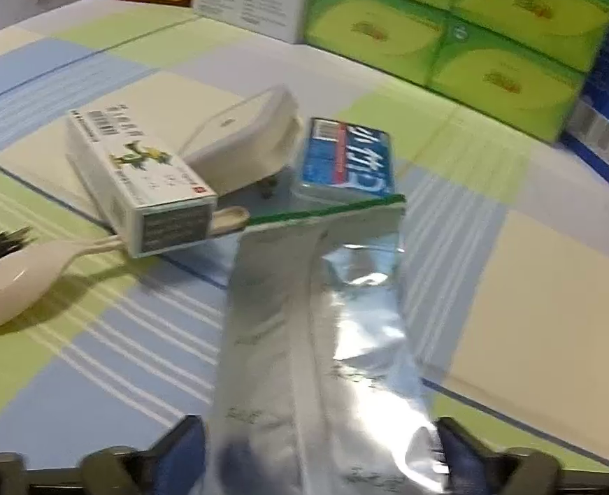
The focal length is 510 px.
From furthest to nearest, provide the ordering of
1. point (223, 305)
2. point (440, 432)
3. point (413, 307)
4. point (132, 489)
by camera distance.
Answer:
point (413, 307) > point (223, 305) > point (440, 432) > point (132, 489)

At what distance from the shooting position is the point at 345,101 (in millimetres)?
412

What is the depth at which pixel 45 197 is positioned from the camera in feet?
0.86

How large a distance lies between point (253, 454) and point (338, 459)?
0.93 inches

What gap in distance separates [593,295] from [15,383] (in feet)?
1.02

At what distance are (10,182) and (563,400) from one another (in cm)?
31.7

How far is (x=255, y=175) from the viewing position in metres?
0.26

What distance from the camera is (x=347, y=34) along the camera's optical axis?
0.47 metres

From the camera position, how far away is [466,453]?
0.11 meters

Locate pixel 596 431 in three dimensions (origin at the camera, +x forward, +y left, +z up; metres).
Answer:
(0.208, -0.138, -0.084)

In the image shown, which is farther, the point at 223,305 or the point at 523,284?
the point at 523,284

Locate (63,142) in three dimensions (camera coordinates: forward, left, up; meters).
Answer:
(0.306, 0.153, 0.070)

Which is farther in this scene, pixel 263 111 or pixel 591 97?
pixel 591 97

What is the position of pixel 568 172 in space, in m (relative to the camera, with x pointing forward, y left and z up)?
(0.406, -0.224, 0.069)

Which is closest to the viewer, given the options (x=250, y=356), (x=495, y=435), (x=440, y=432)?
(x=440, y=432)

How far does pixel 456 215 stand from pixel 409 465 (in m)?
0.22

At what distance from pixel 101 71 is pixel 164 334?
0.27 m

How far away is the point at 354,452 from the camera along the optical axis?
0.12 m

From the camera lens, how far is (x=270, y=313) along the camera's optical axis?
7.15 inches

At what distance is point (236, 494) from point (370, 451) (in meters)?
0.04

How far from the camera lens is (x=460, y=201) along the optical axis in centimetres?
33.2

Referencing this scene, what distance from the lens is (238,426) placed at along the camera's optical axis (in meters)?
0.14
